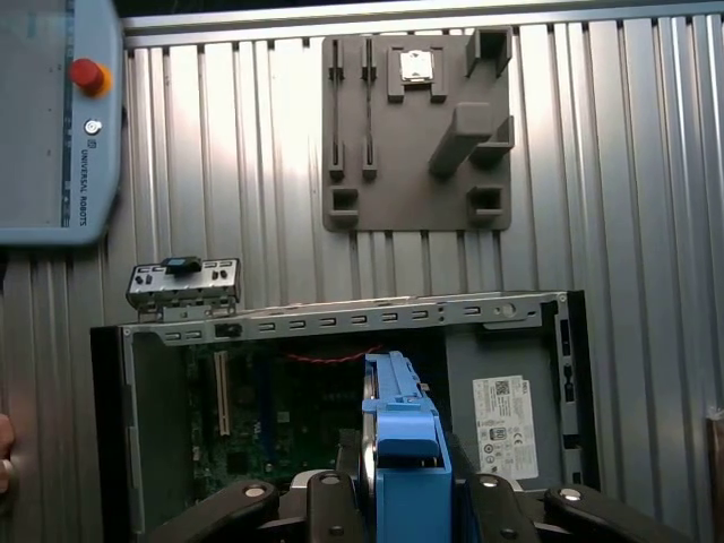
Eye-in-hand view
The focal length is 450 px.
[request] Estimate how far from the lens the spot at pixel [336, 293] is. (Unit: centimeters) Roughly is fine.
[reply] Approximately 49 cm
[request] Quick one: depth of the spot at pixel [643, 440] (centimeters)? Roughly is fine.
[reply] Approximately 49 cm
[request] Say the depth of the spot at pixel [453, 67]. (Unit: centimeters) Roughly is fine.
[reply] Approximately 49 cm
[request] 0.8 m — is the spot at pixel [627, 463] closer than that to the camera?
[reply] Yes
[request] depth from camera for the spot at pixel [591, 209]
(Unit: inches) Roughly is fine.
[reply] Approximately 20 in
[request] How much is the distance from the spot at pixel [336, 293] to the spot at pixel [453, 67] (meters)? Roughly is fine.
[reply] Approximately 0.28 m
